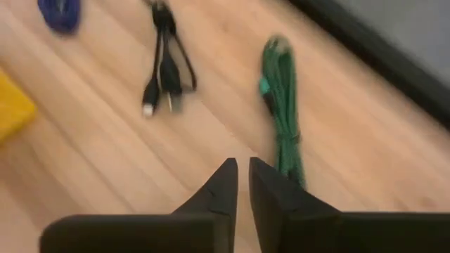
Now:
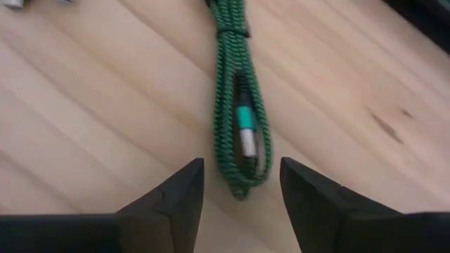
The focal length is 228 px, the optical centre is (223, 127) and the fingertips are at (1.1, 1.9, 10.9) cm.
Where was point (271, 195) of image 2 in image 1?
out of view
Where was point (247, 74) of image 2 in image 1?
[297, 170]
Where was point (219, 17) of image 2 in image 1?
[280, 126]
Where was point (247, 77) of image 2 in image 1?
[296, 172]
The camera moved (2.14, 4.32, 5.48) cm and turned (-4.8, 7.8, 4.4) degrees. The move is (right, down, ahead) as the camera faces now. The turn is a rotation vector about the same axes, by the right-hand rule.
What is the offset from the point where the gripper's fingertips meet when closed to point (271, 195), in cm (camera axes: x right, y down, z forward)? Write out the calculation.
In image 1: out of view, so can't triangulate
Estimated depth ≈ 12.4 cm
Right of the camera = (x − centre x) × depth / focal length = (271 − 223) × 12.4 / 228 = 2.6 cm
Down from the camera = (y − centre y) × depth / focal length = (195 − 127) × 12.4 / 228 = 3.7 cm
From the fingertips = (right, down, depth) − fingertips = (2.6, 3.7, 12.4) − (1.1, 1.9, 10.9) = (1.5, 1.8, 1.5) cm
Between the fingers? no
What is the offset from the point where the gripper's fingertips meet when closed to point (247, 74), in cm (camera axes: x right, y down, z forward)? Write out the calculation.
In image 1: (297, 170)
Lens distortion: small
With the camera's turn undone = (297, 170) rotated by (4.8, -7.8, -4.4) degrees = (266, 145)
Shift in y = 145 − 74 = 71 px
Pixels from centre = 145 − 127 = 18 px
Depth = (focal length × move down − pixels from centre × move ahead) / shift = (228 × 4.32 − 18 × 5.48) / 71 = (984.96 − 98.64) / 71 = 886.32 / 71 = 12.5 cm
Right of the camera = (x − centre x) × depth / focal length = (247 − 223) × 12.5 / 228 = 1.3 cm
Down from the camera = (y − centre y) × depth / focal length = (74 − 127) × 12.5 / 228 = -2.9 cm
From the fingertips = (right, down, depth) − fingertips = (1.3, -2.9, 12.5) − (1.1, 1.9, 10.9) = (0.2, -4.8, 1.6) cm
Between the fingers? no
